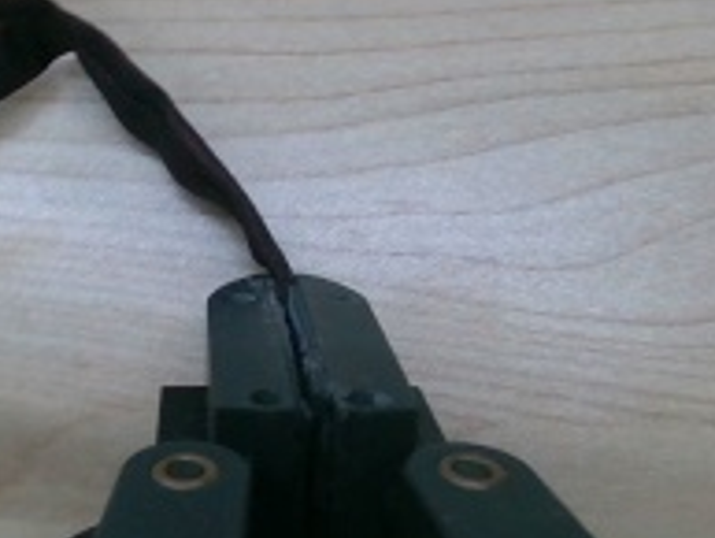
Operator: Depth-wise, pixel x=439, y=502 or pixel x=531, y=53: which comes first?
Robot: pixel x=439, y=502
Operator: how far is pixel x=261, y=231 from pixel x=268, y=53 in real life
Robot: 0.027m
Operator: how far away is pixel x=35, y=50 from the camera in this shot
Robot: 0.114m
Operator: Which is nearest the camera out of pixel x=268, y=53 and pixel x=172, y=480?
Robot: pixel x=172, y=480
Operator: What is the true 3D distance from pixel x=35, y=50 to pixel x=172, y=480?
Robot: 0.075m
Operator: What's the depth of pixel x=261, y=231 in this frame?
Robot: 0.114m
